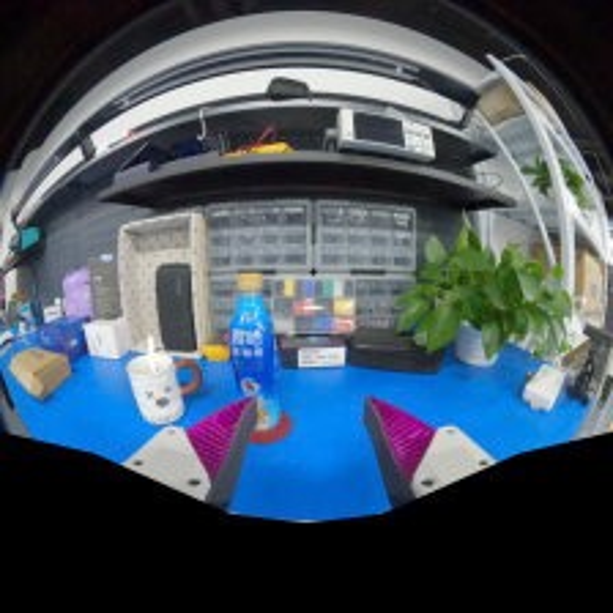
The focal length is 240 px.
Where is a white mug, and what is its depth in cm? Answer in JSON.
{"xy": [157, 395], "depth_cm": 27.0}
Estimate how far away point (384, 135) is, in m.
0.368
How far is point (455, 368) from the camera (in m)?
0.473
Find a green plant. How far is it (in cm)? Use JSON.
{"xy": [510, 299], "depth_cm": 30.1}
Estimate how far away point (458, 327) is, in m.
0.352
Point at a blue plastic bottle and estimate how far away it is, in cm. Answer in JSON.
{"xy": [253, 340], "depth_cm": 26.8}
